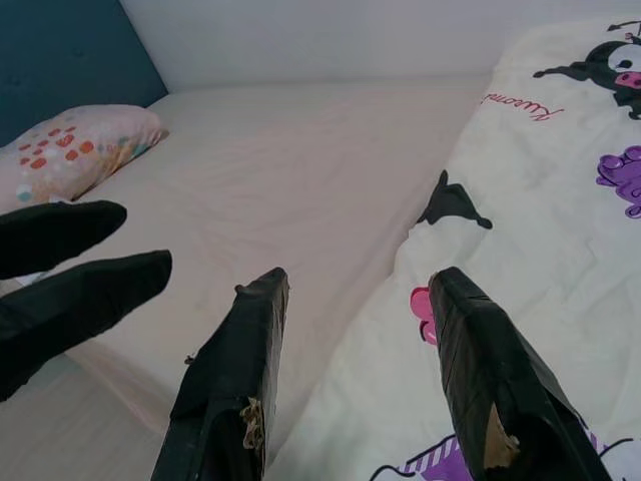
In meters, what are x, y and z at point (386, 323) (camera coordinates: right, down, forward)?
(0.067, 0.088, 0.417)

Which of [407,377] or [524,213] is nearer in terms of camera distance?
[407,377]

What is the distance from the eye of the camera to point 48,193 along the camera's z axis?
0.991 m

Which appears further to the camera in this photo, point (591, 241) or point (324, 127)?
point (324, 127)

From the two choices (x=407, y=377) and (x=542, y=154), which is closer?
(x=407, y=377)

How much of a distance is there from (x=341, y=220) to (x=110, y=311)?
533 mm

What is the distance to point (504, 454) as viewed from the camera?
0.066m

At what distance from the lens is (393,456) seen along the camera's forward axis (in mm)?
331

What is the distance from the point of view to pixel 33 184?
97.2 centimetres

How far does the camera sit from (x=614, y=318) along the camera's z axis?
364 mm

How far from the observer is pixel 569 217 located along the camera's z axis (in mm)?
461

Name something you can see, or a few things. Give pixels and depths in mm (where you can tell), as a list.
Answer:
- spotted pink pillow [74,146]: 1037 mm
- dark blue headboard [60,50]

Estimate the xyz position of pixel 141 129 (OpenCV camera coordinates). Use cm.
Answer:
(-49.2, -29.6, 112.3)

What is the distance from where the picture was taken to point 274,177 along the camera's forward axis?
0.836m

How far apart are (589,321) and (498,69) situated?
1.940ft

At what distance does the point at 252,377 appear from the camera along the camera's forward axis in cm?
6.6

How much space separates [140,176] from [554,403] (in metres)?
1.085

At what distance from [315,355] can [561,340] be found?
0.258 m
